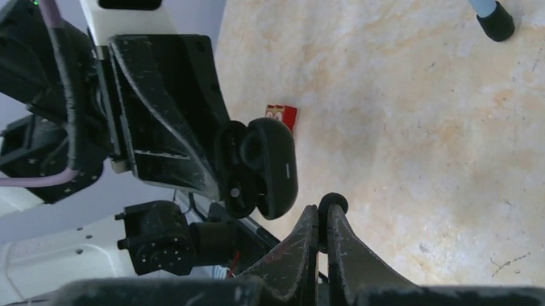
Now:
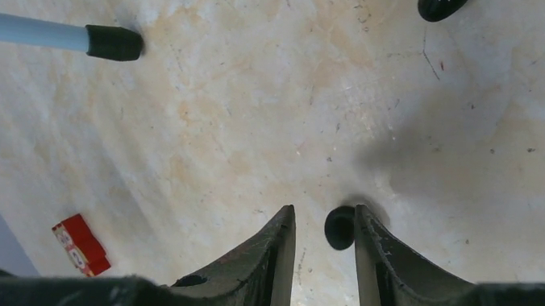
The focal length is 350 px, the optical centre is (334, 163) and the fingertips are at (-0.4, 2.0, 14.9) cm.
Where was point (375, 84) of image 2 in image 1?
out of view
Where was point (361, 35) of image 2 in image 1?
out of view
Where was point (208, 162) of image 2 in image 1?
[488, 142]
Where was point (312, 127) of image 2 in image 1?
out of view
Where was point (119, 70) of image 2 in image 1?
[462, 39]
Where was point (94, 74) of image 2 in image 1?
[431, 29]
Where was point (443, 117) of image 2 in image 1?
out of view
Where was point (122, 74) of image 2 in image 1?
[462, 43]
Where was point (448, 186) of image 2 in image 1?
out of view
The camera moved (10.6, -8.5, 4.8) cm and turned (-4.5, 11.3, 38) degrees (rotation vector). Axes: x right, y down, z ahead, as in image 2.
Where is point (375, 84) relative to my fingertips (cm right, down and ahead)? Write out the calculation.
Match in image 1: out of view, so can't triangulate
Depth ≈ 14.2 cm
Right of the camera = (x - centre x) * depth / focal length = (375 - 334) * 14.2 / 350 = 1.7 cm
Down from the camera = (y - centre y) * depth / focal length = (84 - 163) * 14.2 / 350 = -3.2 cm
Offset = (right, down, depth) - fingertips = (1.7, -3.2, 14.2) - (-0.4, 2.0, 14.9) = (2.1, -5.2, -0.7) cm
Between the fingers? no
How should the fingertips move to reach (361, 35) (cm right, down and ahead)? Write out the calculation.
Match in image 1: out of view, so can't triangulate
Depth ≈ 13.8 cm
Right of the camera = (x - centre x) * depth / focal length = (361 - 334) * 13.8 / 350 = 1.1 cm
Down from the camera = (y - centre y) * depth / focal length = (35 - 163) * 13.8 / 350 = -5.0 cm
Offset = (right, down, depth) - fingertips = (1.1, -5.0, 13.8) - (-0.4, 2.0, 14.9) = (1.5, -7.0, -1.1) cm
Between the fingers? no
